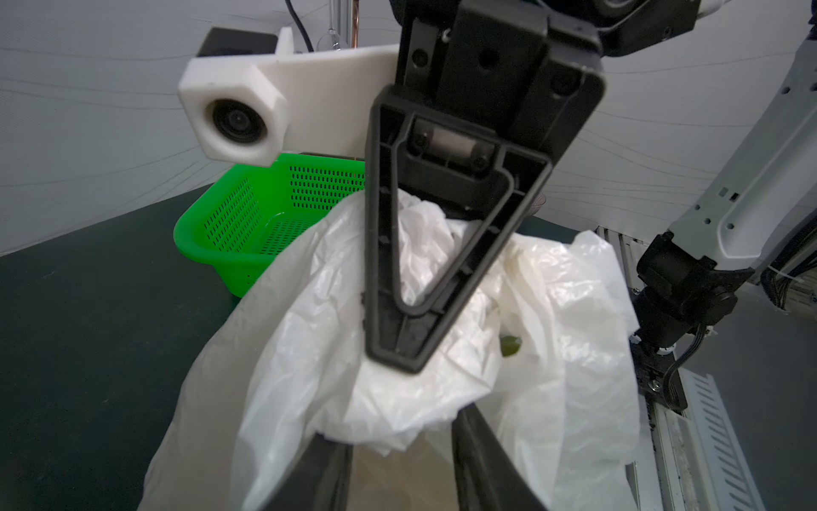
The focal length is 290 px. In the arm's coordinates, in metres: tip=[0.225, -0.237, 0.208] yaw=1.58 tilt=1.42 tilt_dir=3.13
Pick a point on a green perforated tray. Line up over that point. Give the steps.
Green perforated tray: pixel (262, 205)
Where the gripper would land: (404, 409)
Offset right in the picture ≈ -0.206 m
Offset up in the picture ≈ 0.359 m
Picture right, in the arm's axes = (cos(yaw), sin(yaw)) = (cos(1.58), sin(1.58)) = (-0.009, 1.000)
Picture up, in the arm's axes = (-sin(yaw), cos(yaw)) = (-1.000, -0.009)
Move = offset right * picture right + offset up * picture up = -0.206 * (-0.009, 1.000) + 0.359 * (-1.000, -0.009) = (-0.357, -0.209) m
New position = tip + move = (0.225, -0.237) + (-0.357, -0.209) = (-0.132, -0.446) m
Distance to move = sqrt((-0.357)^2 + (-0.209)^2) = 0.414 m
Lined up to begin with (within 0.02 m)? 0.414 >= 0.02, so no
